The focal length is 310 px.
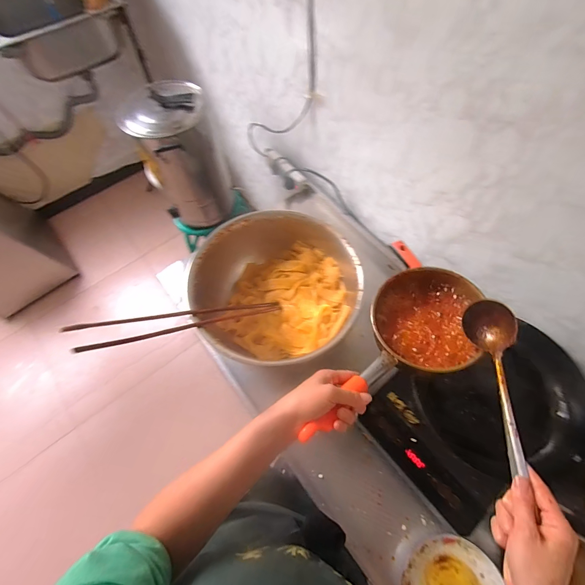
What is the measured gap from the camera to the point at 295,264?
2.723ft

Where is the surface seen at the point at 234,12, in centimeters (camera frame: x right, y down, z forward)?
(-15.9, -76.7, 84.7)

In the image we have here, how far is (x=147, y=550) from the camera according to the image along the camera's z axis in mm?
281

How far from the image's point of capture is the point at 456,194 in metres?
0.63

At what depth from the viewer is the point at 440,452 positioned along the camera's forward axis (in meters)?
0.61

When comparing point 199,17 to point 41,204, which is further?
point 41,204

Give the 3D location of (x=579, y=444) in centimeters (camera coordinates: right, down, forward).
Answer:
(50.9, 26.9, 54.9)

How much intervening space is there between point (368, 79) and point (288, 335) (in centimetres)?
57.7

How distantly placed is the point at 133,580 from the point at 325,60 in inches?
35.31

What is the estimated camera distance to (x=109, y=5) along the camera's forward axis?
3.597ft

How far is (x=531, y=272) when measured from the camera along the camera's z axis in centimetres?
60.8

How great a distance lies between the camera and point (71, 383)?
141.5 cm

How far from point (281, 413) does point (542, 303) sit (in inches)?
23.60

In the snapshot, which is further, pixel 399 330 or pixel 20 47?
pixel 20 47

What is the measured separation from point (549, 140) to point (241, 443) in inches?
23.17

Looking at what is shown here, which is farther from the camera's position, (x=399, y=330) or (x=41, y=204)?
(x=41, y=204)

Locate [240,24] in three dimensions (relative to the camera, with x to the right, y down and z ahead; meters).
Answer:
(-0.146, -0.750, 0.867)

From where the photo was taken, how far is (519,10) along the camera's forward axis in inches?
15.42

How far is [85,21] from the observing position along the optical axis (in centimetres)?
108.3

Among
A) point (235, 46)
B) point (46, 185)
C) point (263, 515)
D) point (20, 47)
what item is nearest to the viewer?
point (263, 515)

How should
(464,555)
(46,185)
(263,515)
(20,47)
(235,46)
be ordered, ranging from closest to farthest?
1. (263,515)
2. (464,555)
3. (235,46)
4. (20,47)
5. (46,185)

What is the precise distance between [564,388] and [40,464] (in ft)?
6.11

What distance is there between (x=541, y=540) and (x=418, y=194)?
0.63 m
